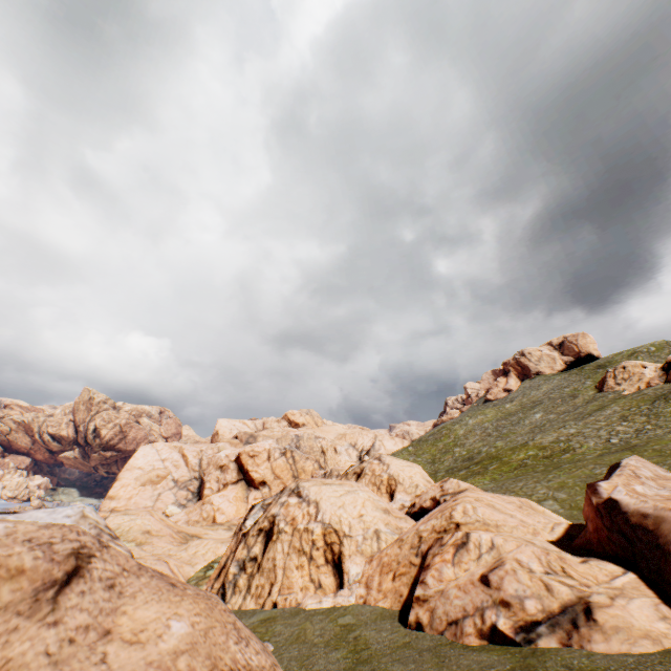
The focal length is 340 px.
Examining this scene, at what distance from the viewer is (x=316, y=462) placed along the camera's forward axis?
239 feet

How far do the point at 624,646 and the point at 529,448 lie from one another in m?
48.6

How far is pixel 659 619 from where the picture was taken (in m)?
6.70

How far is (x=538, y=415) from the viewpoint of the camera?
71750 millimetres

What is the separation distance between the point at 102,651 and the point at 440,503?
59.3ft

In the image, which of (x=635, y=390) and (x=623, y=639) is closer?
(x=623, y=639)

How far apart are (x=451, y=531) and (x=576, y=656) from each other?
689cm

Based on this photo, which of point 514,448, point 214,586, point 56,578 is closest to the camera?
point 56,578

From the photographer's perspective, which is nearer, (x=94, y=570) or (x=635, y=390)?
(x=94, y=570)

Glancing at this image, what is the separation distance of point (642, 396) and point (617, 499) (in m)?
59.4

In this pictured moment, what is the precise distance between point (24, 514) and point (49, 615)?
20.2ft

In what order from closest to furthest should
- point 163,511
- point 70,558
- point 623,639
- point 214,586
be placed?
1. point 623,639
2. point 70,558
3. point 214,586
4. point 163,511

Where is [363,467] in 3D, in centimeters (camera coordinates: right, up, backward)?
(296, -1400, -3569)

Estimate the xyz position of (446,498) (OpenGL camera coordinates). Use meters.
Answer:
(6.67, -9.83, -20.23)

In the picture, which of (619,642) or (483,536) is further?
(483,536)

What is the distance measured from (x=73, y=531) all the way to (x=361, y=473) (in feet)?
95.7

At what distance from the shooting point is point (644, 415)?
45.1 metres

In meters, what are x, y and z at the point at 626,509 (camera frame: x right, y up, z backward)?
(8.56, -5.10, -9.87)

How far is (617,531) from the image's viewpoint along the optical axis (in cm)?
986

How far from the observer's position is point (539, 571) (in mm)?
8945

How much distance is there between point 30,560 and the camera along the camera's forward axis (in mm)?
7523

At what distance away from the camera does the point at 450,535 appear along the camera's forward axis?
12.3 metres

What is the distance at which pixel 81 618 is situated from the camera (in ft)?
24.0
